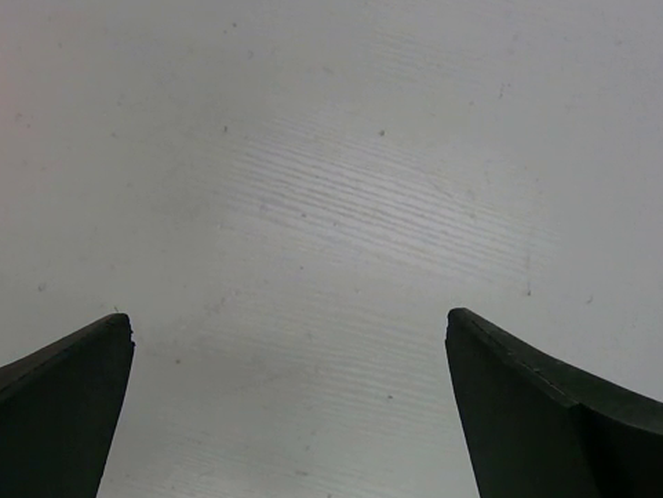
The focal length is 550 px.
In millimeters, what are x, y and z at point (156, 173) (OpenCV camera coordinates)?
(-95, -41, 293)

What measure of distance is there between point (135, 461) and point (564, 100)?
0.317 meters

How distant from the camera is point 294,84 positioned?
0.998ft

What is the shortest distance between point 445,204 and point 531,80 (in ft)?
0.297

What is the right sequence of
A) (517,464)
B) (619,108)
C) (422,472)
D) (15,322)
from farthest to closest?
(619,108), (422,472), (15,322), (517,464)

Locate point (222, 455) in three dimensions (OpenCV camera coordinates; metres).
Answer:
(-0.059, 0.112, 0.292)

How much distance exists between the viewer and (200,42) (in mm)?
298

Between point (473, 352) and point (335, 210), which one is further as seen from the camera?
point (335, 210)

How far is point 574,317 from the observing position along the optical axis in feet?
1.053

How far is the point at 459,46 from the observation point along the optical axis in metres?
0.318

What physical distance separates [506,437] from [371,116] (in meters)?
0.232

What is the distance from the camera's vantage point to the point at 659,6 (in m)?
0.336

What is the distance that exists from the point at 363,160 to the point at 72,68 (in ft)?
0.547

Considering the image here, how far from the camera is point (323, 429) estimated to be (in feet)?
0.983

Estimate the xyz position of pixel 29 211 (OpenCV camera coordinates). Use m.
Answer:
(-0.161, -0.020, 0.283)

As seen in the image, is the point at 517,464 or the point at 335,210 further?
the point at 335,210

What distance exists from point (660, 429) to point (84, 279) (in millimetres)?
278

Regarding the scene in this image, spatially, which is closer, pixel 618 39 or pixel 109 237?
pixel 109 237

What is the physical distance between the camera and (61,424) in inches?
4.08

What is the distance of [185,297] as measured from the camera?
0.292 m

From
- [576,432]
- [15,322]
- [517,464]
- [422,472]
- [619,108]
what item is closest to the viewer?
[576,432]

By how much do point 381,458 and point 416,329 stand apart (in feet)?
0.245

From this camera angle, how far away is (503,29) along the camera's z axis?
32.2cm
